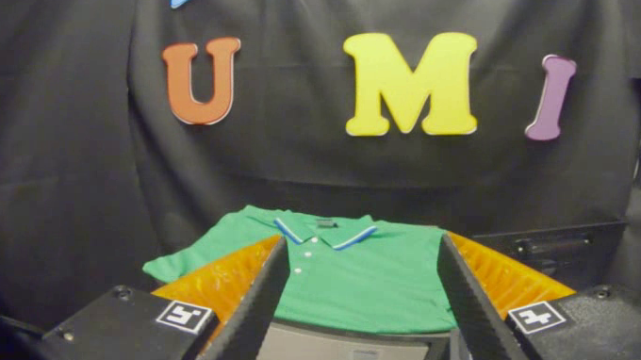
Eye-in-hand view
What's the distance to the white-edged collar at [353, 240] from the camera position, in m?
0.449m

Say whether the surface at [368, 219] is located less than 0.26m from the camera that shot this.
no

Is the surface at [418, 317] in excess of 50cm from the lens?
no

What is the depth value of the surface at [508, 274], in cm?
9.5cm

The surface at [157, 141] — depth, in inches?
37.8in

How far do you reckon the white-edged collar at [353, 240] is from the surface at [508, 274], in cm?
35.9cm

